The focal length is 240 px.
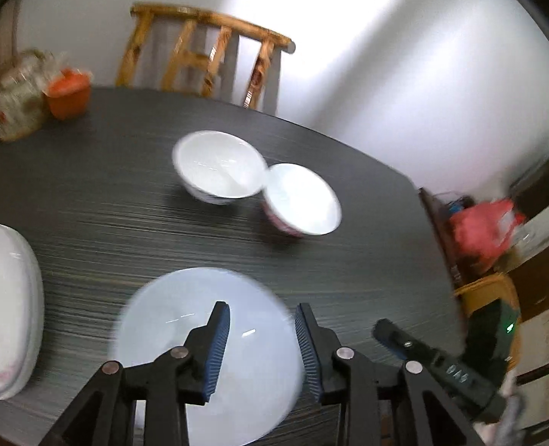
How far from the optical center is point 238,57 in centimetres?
50.5

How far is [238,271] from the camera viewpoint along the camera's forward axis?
10.24 inches

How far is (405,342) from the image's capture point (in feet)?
0.539

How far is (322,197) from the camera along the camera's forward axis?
330mm

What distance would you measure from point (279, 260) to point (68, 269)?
0.824 ft

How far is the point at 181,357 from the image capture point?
0.066 meters

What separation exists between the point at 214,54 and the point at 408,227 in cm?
63.4

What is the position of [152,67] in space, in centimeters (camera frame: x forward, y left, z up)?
(47.7, 32.2, 44.0)

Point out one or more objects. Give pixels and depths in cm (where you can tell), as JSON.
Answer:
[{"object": "wooden chair", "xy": [204, 55], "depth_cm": 44.1}, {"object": "orange container", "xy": [67, 93]}, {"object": "patterned bag", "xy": [18, 96]}, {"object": "dark table", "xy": [94, 219], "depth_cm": 20.7}]

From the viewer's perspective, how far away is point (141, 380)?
5.7cm

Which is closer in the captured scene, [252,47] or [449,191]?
[252,47]

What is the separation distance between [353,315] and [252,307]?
189 millimetres

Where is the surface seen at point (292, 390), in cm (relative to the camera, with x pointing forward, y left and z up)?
(15.8, -1.7, -13.8)

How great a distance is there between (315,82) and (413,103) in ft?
1.136

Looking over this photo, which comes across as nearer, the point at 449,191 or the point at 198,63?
the point at 198,63

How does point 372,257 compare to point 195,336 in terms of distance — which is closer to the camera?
point 195,336

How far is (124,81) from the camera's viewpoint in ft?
1.257

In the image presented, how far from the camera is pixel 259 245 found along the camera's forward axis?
29.2cm
